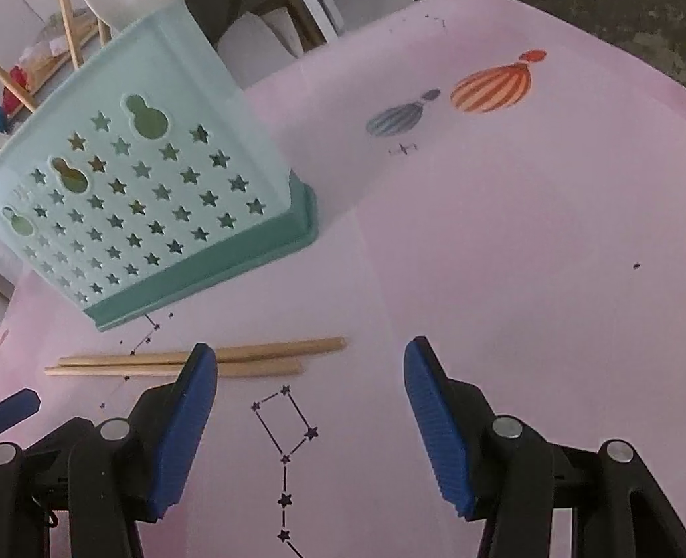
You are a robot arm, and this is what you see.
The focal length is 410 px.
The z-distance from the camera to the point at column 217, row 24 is 1.626 m.
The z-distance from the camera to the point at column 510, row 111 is 0.217 m.
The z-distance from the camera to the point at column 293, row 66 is 0.453 m.
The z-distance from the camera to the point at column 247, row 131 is 0.185 m.
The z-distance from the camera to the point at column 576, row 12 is 1.149 m.
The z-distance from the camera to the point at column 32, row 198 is 0.177 m.
